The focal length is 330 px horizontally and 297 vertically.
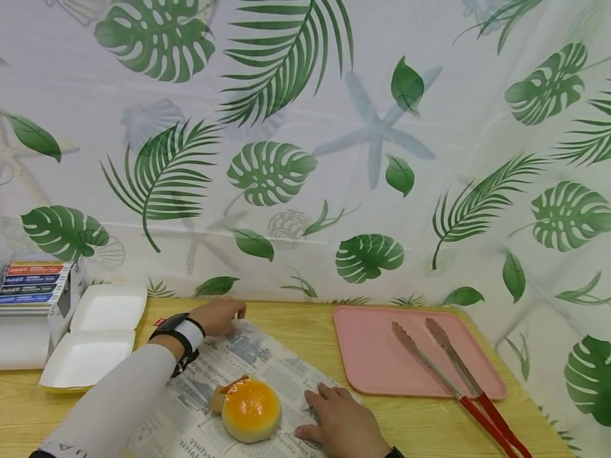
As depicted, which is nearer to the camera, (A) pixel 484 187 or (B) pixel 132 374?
(B) pixel 132 374

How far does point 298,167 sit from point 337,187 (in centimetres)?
8.2

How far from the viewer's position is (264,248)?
651 mm

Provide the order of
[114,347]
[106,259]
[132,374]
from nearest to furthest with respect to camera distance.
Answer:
[132,374] < [114,347] < [106,259]

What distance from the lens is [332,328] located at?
2.334 ft

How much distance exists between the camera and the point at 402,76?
49.1cm

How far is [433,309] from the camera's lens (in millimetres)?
845

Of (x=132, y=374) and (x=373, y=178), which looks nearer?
(x=132, y=374)

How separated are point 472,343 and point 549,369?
0.428 ft

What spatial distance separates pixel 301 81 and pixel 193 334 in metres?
0.44

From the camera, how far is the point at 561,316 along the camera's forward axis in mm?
603

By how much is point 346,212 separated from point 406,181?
11.9 centimetres

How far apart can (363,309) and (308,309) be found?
127mm

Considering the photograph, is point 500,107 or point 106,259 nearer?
point 500,107

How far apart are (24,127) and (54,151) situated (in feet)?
0.17

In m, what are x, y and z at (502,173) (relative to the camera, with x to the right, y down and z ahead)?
(0.358, -0.113, 0.635)

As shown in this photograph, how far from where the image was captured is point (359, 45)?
17.99 inches

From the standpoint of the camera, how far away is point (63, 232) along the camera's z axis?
0.59 m

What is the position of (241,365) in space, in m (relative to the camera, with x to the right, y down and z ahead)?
(-0.118, 0.279, 0.598)

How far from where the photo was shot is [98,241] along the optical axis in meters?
0.61

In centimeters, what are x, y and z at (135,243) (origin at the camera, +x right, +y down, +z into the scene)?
(-33.2, 3.2, 61.8)

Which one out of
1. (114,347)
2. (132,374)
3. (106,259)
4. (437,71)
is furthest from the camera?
(106,259)

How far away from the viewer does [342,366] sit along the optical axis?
0.63 metres
